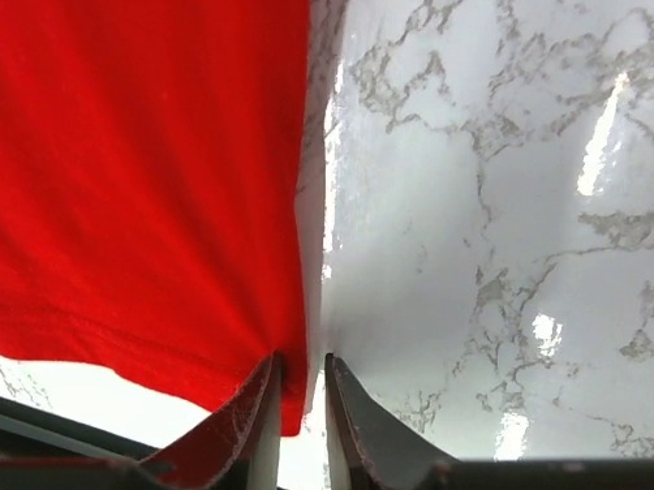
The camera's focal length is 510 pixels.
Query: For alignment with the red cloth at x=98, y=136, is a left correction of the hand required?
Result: yep
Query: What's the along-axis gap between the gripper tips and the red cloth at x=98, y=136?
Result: 1.7 inches
